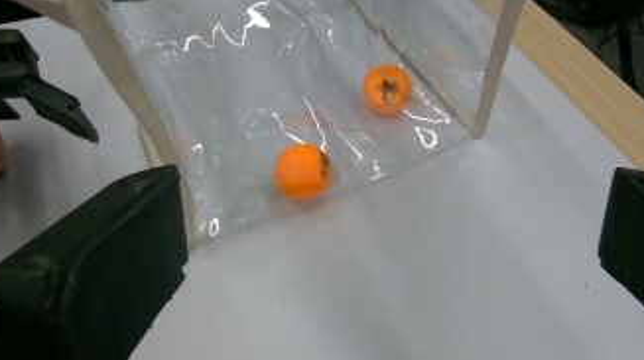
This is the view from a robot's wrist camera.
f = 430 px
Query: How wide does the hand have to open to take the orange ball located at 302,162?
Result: Around 3.9 cm.
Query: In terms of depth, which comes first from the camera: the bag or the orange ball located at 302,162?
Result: The orange ball.
